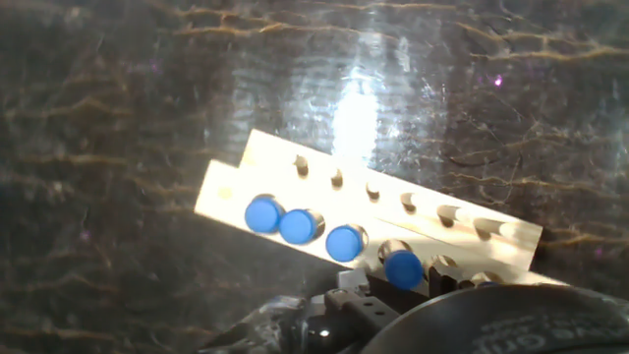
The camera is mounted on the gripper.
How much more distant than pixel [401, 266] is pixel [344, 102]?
11.1 cm
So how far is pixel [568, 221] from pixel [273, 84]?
25.7 cm
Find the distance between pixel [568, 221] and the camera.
34.6 cm
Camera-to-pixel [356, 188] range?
34.8 cm
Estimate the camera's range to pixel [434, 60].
35.6 cm
